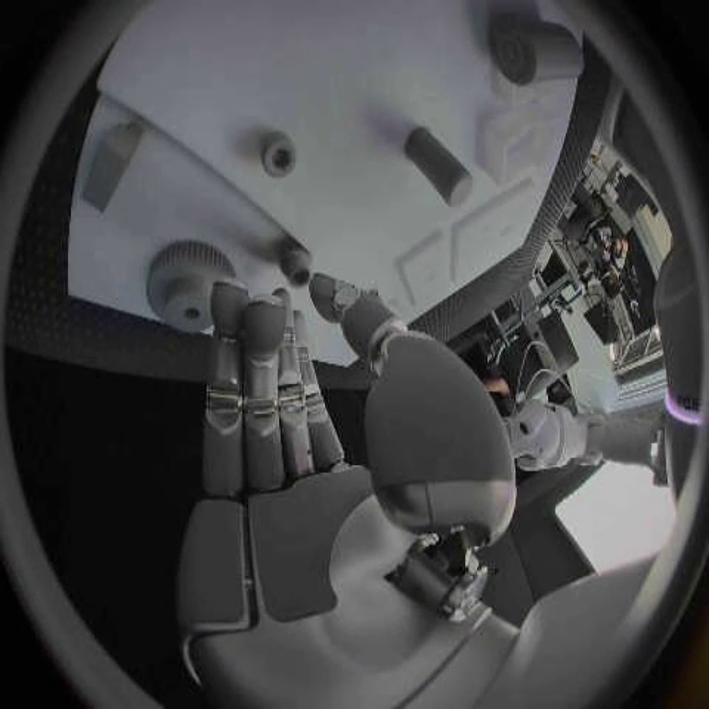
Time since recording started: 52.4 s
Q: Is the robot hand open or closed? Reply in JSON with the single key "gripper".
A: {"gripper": "open"}
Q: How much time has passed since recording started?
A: 52.4 seconds have passed since recording started.
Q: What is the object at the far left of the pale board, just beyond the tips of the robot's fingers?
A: It is a grey toothed gear with a raised hub in the middle.
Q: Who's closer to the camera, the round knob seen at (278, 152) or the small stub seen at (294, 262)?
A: The round knob, by the look of it.
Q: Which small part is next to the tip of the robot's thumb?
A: A small, dark grey cylindrical peg is next to the thumb tip.
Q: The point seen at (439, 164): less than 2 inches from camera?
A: no
